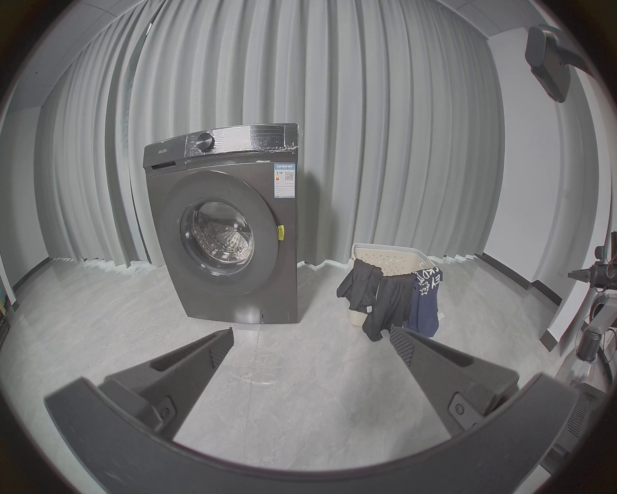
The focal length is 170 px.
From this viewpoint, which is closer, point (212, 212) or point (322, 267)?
point (212, 212)

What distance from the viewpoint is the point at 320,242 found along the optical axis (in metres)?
1.207

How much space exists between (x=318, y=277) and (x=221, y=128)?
3.366 feet

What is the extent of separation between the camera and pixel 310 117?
35.69 inches

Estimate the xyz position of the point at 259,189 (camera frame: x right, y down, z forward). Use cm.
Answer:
(-16.0, -18.3, 51.5)

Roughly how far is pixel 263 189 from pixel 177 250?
0.420 meters

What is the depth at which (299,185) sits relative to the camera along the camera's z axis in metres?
1.074

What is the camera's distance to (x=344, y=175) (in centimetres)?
107.7

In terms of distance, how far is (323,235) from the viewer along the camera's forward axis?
1207 mm

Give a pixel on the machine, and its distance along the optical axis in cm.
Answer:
(225, 219), 62.6 cm

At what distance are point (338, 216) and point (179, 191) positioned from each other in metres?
0.987

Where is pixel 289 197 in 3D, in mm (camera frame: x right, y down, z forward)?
(-61, -159, 534)

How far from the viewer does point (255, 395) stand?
45.5cm

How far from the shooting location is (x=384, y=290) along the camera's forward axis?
62.0 centimetres

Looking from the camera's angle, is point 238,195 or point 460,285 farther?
point 460,285

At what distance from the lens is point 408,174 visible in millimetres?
1112

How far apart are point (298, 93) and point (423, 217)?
1359 millimetres

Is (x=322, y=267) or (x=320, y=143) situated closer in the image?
(x=320, y=143)
